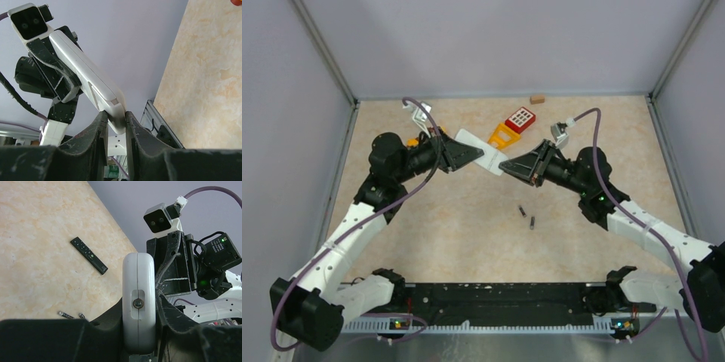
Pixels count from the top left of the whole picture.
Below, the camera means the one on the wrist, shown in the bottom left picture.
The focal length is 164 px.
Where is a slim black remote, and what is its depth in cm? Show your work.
Pixel: (88, 255)
Endpoints: (73, 239), (105, 272)
Span in pixels = √((105 - 73)² + (272 - 239)²) = 46 px
Physical span ≈ 15.1 cm
Depth = focal length × physical span / span in pixels = 164 × 15.1 / 46 = 53.8 cm
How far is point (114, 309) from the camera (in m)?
0.099
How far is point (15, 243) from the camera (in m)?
0.405
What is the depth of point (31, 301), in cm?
37.3
